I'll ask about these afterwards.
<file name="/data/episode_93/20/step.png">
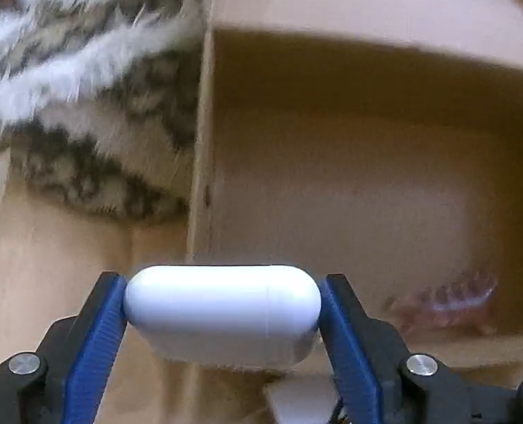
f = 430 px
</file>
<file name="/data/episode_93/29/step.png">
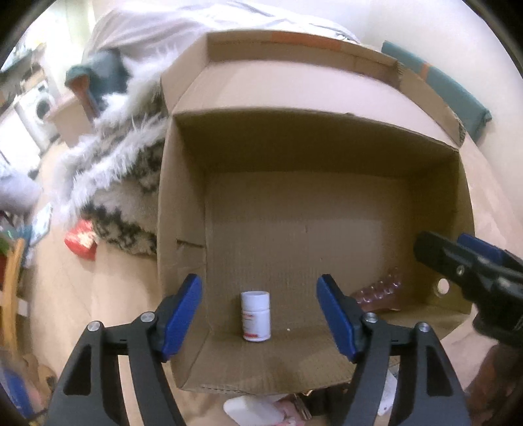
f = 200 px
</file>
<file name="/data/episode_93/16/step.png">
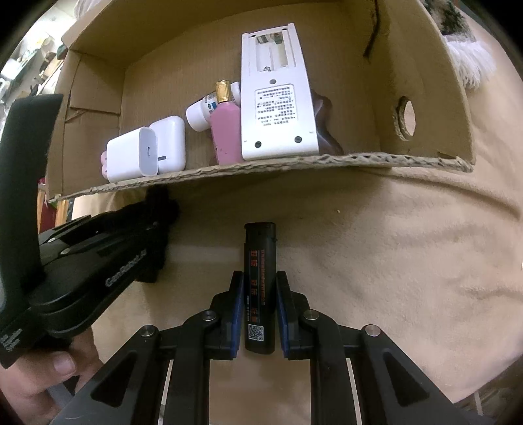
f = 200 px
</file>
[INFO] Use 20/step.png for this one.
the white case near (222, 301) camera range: 104 millimetres
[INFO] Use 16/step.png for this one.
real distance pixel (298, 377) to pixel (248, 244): 102 millimetres
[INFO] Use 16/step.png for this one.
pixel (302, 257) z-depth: 124 millimetres
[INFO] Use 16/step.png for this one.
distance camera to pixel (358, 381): 52 millimetres
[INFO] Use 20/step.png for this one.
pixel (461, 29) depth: 255 millimetres
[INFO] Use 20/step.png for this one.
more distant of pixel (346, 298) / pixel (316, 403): Pixel (316, 403)
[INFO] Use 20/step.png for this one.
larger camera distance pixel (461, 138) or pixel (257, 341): Pixel (461, 138)
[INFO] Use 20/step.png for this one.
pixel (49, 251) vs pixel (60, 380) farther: Pixel (49, 251)
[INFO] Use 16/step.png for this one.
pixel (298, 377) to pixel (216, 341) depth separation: 43 millimetres
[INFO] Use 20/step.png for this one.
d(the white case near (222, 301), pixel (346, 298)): 30 millimetres
